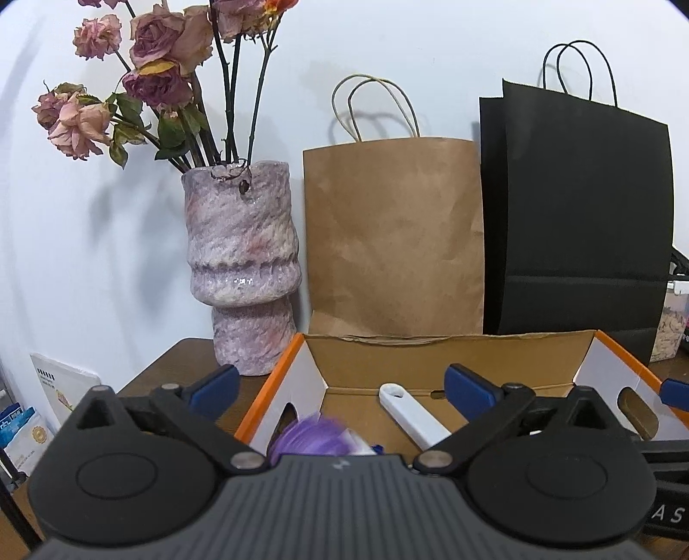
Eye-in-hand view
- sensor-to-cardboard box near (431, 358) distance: 0.31 meters.
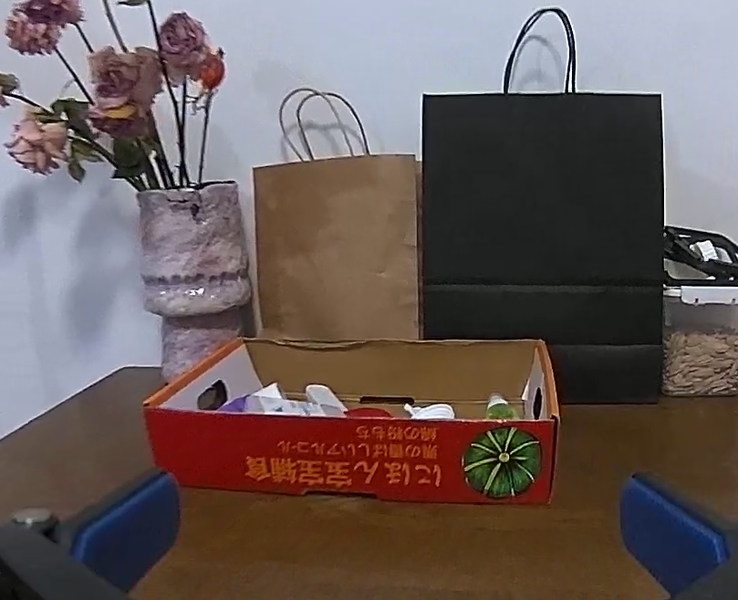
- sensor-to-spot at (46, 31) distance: 0.70 meters.
